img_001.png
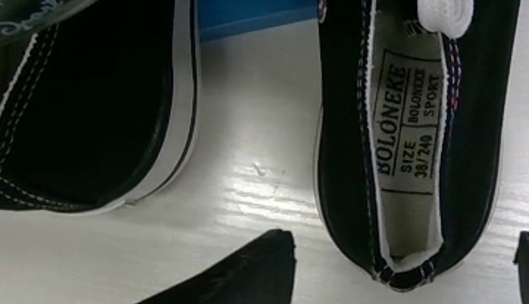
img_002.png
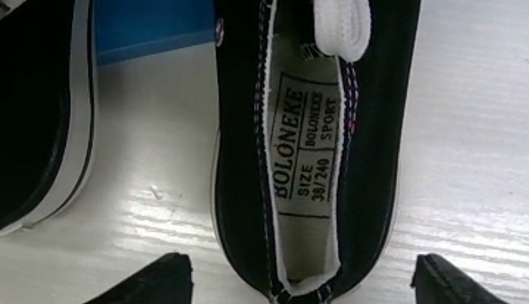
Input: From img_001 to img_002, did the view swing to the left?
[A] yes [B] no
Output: [B] no
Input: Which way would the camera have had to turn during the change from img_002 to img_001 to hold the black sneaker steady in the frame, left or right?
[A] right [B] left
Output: [A] right
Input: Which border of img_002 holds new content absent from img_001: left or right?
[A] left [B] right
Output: [B] right
